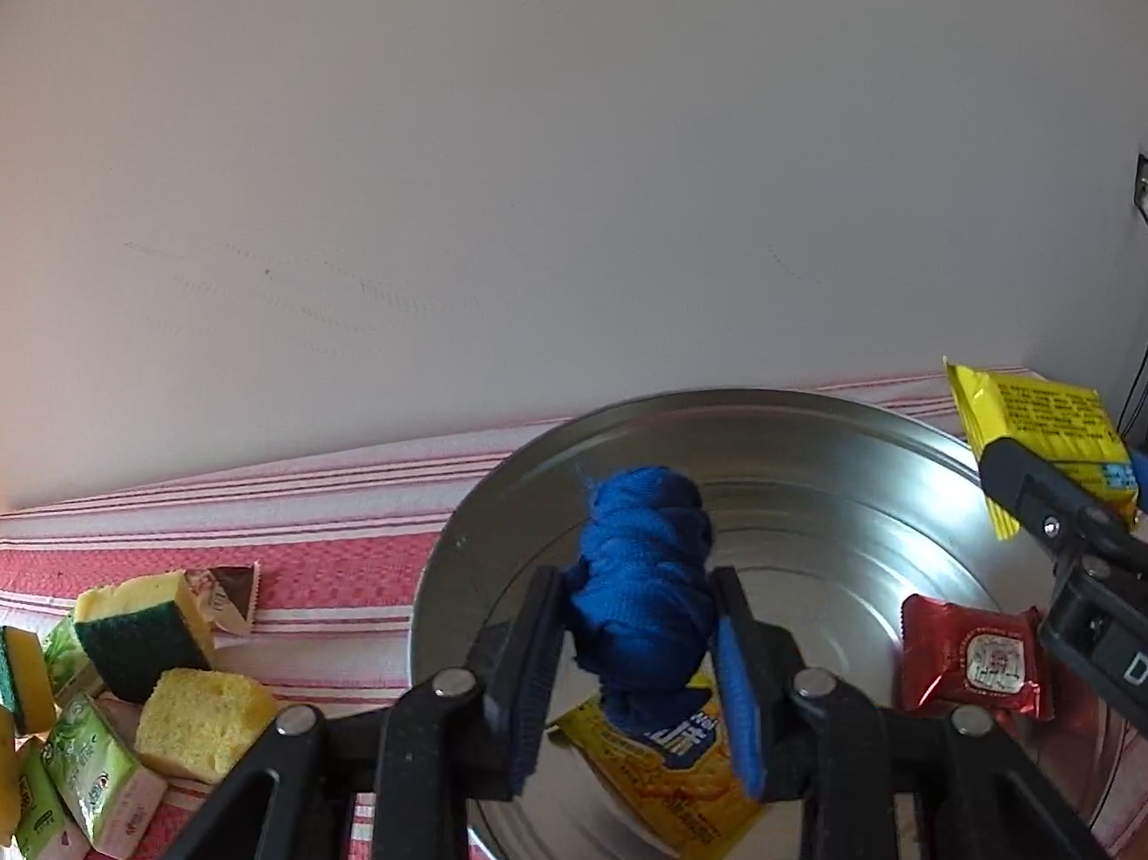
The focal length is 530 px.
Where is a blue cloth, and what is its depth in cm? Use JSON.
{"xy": [640, 594], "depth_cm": 9.7}
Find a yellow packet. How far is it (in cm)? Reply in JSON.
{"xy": [679, 782], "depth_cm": 14.7}
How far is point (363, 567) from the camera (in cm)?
25.6
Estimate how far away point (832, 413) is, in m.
0.271
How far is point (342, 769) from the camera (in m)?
0.062
